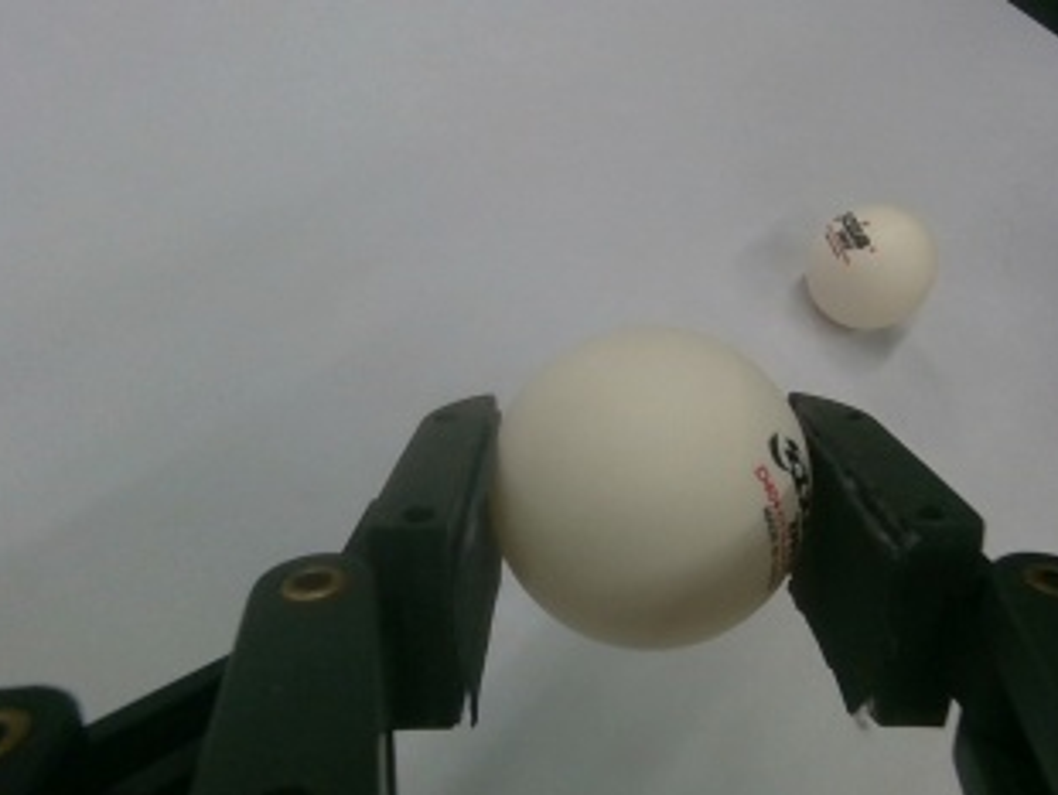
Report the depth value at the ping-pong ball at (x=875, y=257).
22.3cm
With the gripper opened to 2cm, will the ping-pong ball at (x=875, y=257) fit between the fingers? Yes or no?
no
